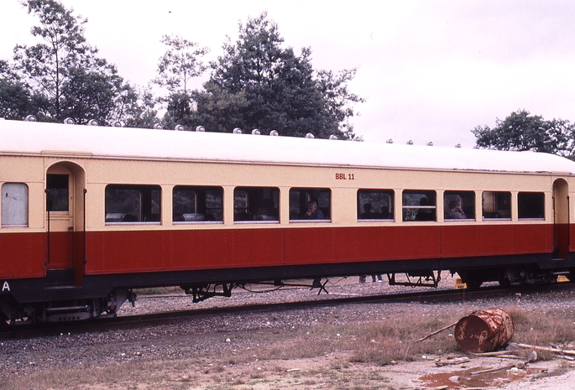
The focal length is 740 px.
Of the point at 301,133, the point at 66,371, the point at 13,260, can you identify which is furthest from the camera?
the point at 301,133

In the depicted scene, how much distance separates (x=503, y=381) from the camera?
806 centimetres

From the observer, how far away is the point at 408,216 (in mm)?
15991

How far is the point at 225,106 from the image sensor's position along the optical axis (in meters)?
31.3

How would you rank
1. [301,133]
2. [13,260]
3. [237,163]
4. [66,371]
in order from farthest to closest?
[301,133], [237,163], [13,260], [66,371]

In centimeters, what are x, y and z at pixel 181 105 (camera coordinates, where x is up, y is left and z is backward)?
(397, 467, -3277)

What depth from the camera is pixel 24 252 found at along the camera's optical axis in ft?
37.8

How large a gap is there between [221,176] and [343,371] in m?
5.56

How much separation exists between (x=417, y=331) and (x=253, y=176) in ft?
14.4

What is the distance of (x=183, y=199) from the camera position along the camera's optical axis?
42.9ft

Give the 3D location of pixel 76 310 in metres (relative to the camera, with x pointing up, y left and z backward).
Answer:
(-1.94, 3.53, -12.41)

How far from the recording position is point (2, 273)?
11275 millimetres

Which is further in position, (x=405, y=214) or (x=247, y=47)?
(x=247, y=47)

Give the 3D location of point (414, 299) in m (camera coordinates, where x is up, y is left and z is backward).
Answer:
(-2.34, -2.82, -16.61)

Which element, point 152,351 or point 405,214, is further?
point 405,214

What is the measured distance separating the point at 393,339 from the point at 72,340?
4.80 meters

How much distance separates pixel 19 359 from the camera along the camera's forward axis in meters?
9.93

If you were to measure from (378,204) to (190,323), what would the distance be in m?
4.92

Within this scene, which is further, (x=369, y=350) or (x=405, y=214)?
(x=405, y=214)

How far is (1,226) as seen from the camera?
1131cm

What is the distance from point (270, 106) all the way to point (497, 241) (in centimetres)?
1849

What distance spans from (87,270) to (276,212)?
3.82 metres

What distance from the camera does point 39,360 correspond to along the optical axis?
989cm
